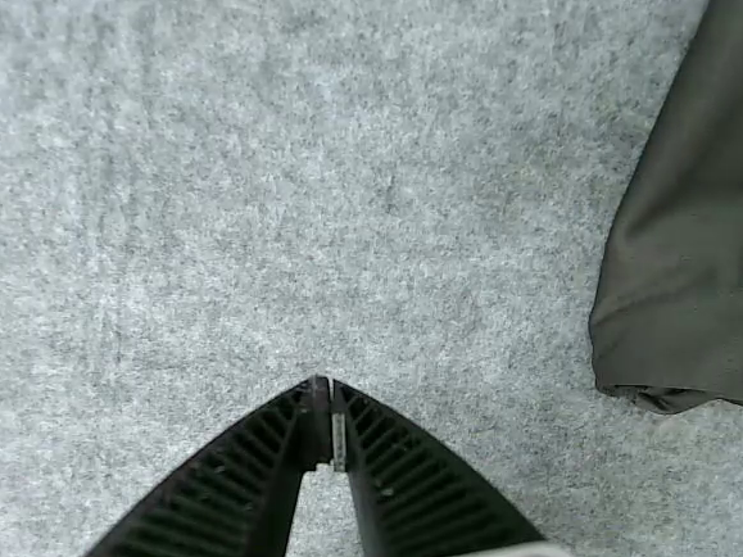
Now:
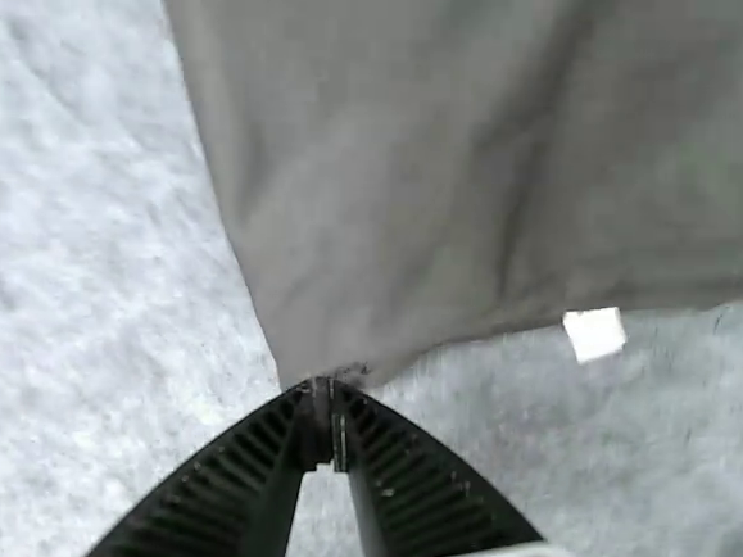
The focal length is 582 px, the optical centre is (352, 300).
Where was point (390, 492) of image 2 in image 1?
on the gripper
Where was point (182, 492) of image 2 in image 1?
on the gripper
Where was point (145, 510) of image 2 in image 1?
on the gripper
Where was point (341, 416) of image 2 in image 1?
on the gripper
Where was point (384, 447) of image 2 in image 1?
on the gripper
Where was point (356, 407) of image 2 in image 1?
on the gripper
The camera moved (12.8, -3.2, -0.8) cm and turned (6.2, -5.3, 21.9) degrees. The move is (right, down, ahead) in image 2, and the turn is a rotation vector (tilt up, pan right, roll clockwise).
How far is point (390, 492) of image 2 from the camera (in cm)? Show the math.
In image 1: it moves with the camera, so can't triangulate
Depth by eye ≈ 9.4 cm
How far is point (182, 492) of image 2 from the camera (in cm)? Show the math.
In image 1: it moves with the camera, so can't triangulate
Depth by eye ≈ 9.3 cm
